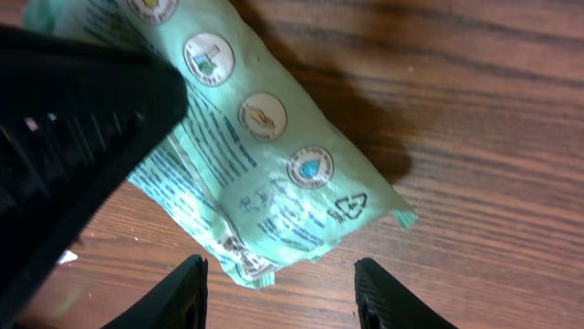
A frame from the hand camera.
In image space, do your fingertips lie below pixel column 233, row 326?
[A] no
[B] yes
[A]
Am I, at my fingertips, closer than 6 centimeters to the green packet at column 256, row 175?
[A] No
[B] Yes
[B]
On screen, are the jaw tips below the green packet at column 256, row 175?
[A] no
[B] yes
[B]
